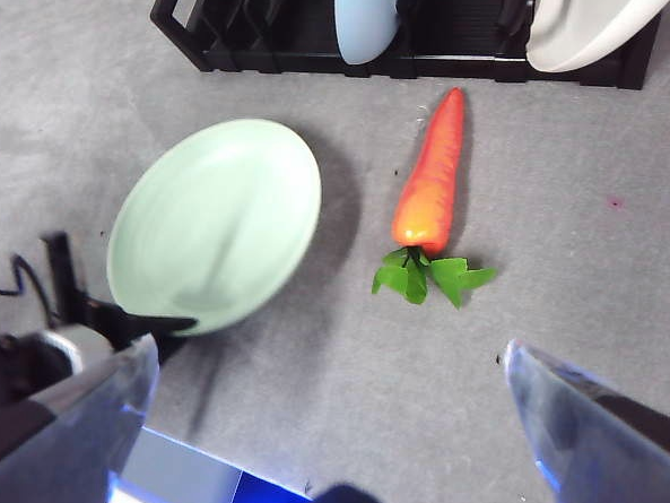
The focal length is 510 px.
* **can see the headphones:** false
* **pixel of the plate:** (219,217)
